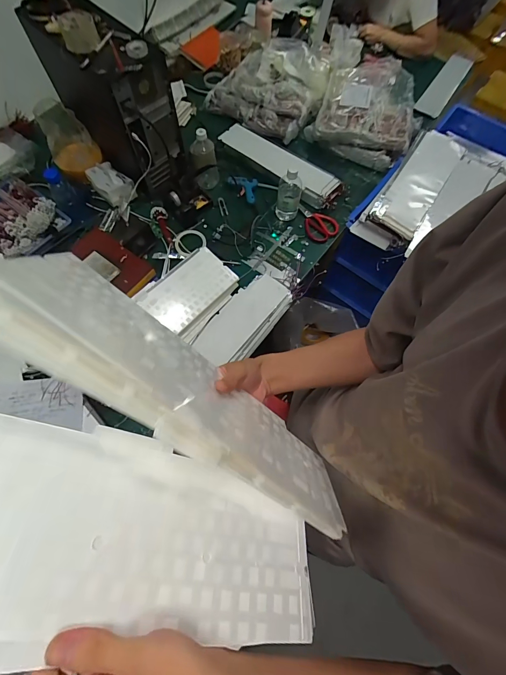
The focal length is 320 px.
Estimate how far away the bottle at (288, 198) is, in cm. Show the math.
Edge pixels: (293, 170), (285, 221)
Real size ≈ 16.1 cm
Apparent size = sqrt((293 - 285)^2 + (221 - 170)^2) = 52 px
Distance = focal length * real size / apparent size = 320 * 16.1 / 52 = 99.1 cm
